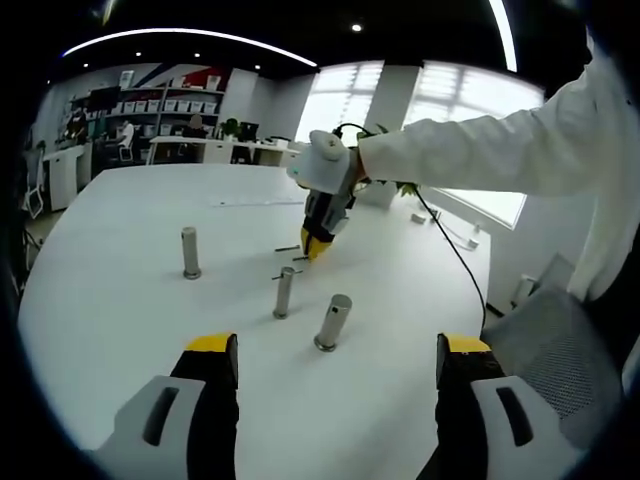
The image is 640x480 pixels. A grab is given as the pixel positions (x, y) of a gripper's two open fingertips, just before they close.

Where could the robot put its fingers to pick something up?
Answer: [[277, 282], [291, 304]]

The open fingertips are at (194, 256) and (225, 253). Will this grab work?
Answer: No

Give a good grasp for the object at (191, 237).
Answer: [[174, 253], [205, 251]]

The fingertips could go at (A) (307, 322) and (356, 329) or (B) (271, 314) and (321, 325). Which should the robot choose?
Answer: A

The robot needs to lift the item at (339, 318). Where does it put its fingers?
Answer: [[317, 320], [348, 327]]

